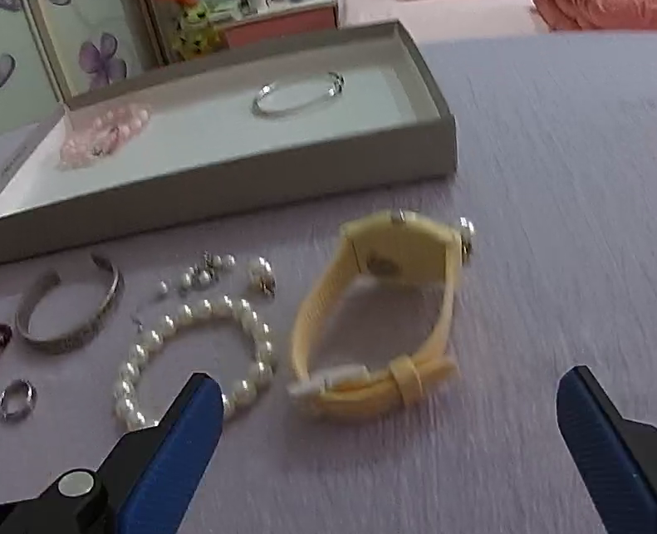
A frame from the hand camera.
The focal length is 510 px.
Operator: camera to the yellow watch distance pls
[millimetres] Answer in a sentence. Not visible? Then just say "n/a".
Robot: I'd say 213 millimeters.
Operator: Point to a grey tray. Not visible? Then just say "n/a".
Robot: (218, 193)
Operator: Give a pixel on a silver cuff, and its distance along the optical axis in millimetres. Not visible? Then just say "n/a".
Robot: (71, 313), 258 millimeters
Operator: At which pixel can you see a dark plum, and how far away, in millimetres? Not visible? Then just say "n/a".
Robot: n/a
